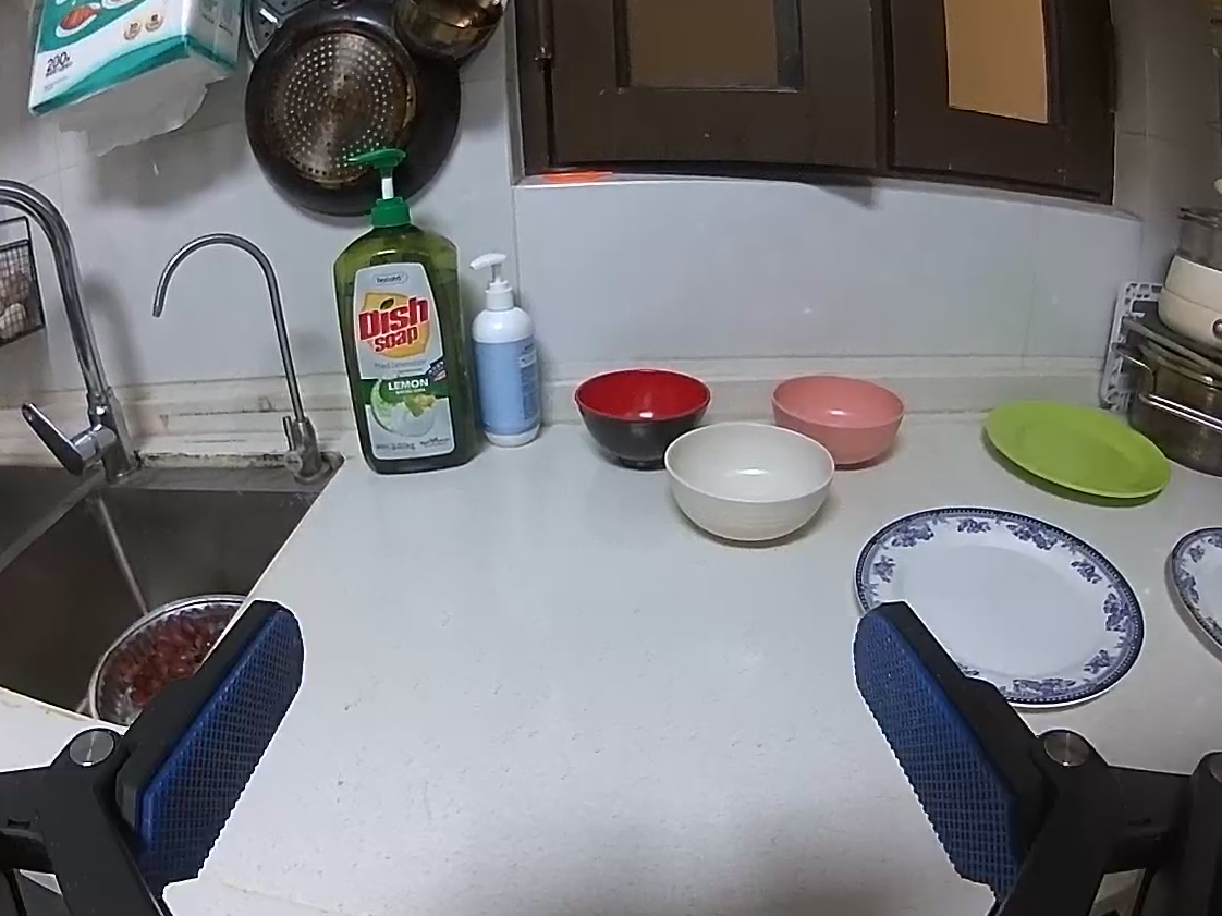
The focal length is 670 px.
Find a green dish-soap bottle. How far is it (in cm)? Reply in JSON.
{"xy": [395, 277], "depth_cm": 53.6}
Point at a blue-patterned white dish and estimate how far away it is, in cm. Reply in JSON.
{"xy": [1036, 617], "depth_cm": 35.5}
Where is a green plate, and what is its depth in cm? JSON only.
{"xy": [1078, 449], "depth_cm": 56.0}
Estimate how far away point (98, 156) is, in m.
0.60
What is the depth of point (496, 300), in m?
0.61
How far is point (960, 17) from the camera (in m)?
0.58
